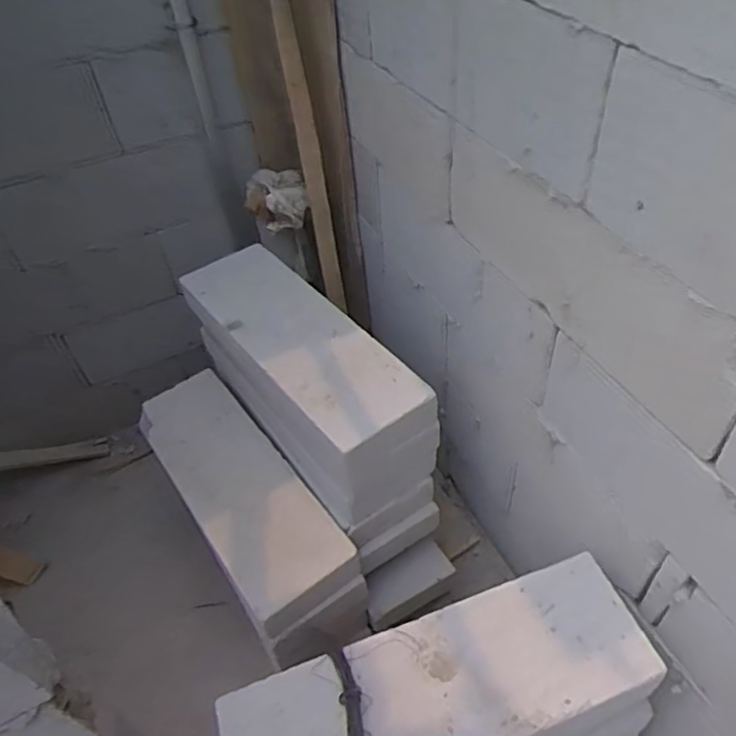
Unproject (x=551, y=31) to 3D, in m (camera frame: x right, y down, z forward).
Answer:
(0.211, -0.388, 0.710)

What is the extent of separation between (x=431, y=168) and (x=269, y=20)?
586 mm

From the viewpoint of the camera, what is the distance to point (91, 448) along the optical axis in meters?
2.18

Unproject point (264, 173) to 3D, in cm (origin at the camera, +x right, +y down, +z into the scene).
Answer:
(-26.8, -50.2, 162.1)

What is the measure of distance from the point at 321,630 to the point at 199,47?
1234mm

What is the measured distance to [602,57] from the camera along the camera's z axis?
2.180 ft

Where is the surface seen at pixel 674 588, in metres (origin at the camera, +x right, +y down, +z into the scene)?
(0.472, 0.339, 0.940)

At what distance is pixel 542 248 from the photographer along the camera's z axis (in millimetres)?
908

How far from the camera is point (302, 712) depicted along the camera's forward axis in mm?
890

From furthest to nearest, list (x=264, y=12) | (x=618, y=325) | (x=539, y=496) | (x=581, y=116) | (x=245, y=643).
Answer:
1. (x=245, y=643)
2. (x=264, y=12)
3. (x=539, y=496)
4. (x=618, y=325)
5. (x=581, y=116)

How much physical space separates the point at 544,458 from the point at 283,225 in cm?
86.0

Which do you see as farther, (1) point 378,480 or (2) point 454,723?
(1) point 378,480

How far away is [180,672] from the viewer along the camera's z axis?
170.4 cm

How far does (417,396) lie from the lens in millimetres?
1082

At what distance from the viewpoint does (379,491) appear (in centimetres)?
116.0

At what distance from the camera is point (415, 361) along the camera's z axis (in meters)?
1.65

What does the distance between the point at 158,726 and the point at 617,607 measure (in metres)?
1.31

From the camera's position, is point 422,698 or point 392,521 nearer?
point 422,698

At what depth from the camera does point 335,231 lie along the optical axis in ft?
5.35

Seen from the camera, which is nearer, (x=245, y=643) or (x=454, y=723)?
(x=454, y=723)

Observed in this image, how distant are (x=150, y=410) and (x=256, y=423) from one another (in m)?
0.26

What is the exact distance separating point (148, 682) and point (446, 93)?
5.364 feet

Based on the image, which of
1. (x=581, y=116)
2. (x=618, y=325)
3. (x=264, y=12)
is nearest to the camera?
(x=581, y=116)
